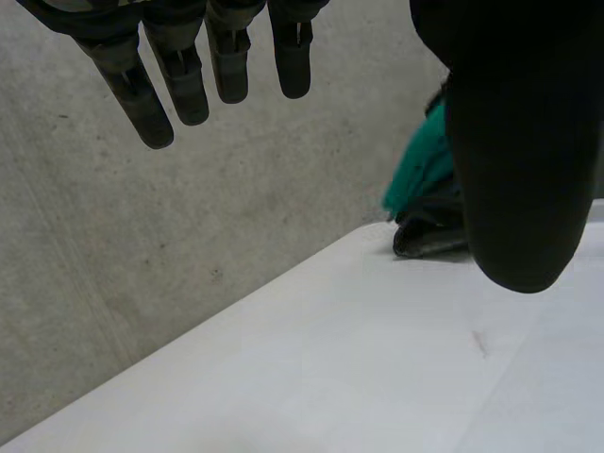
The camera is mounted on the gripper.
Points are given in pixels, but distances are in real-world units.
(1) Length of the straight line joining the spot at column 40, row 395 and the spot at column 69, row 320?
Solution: about 4.5 inches
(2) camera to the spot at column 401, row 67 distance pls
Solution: about 45.3 inches
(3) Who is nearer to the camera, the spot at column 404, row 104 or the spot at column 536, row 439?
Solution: the spot at column 536, row 439
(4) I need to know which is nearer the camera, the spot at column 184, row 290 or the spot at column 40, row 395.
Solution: the spot at column 40, row 395
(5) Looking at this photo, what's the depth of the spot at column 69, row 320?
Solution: about 23.1 inches
